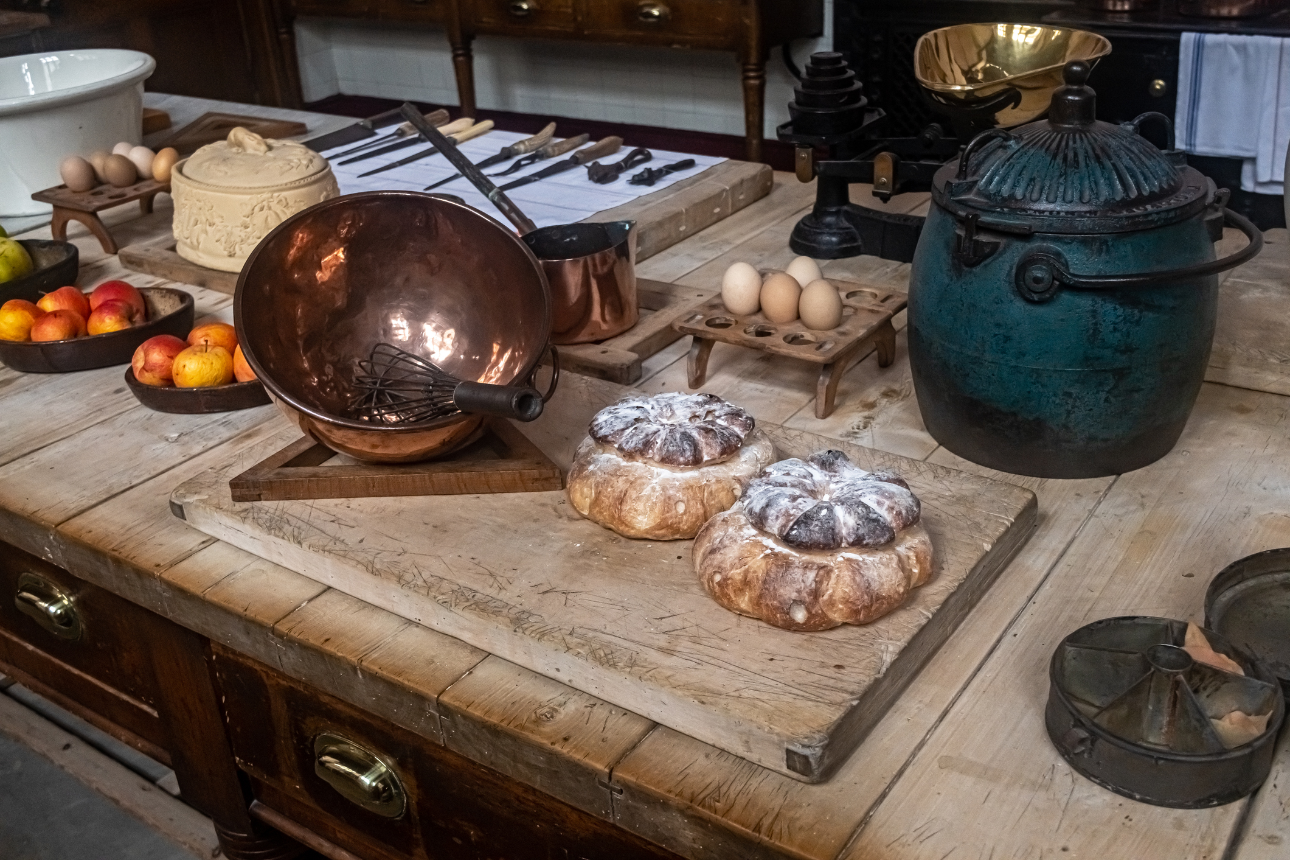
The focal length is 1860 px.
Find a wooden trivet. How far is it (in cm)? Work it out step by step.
Location: (417, 478)
Opposite edges: (228, 483), (559, 468)
Apparent size = √((559 - 228)² + (483 - 468)²) = 331 px
Actual size ≈ 32.6 cm
Depth = focal length · actual size / apparent size = 1860 · 32.6 / 331 = 183.2 cm
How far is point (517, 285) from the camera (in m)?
1.939
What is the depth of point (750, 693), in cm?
154.0
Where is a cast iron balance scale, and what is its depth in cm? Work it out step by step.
Location: (910, 163)
Opposite edges: (788, 243), (1085, 31)
Apparent size = √((1085 - 788)² + (243 - 31)²) = 365 px
Actual size ≈ 47.0 cm
Depth = focal length · actual size / apparent size = 1860 · 47.0 / 365 = 239.5 cm
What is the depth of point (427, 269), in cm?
196.5
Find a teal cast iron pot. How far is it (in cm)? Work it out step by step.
Location: (1067, 296)
Opposite edges: (1025, 474), (1079, 64)
Apparent size = √((1079 - 1025)² + (474 - 64)²) = 414 px
Actual size ≈ 39.6 cm
Depth = focal length · actual size / apparent size = 1860 · 39.6 / 414 = 177.9 cm
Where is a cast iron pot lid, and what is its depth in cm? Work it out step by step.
Location: (1073, 172)
Opposite edges: (934, 177), (1208, 179)
Apparent size = √((1208 - 934)² + (179 - 177)²) = 274 px
Actual size ≈ 25.7 cm
Depth = focal length · actual size / apparent size = 1860 · 25.7 / 274 = 174.5 cm
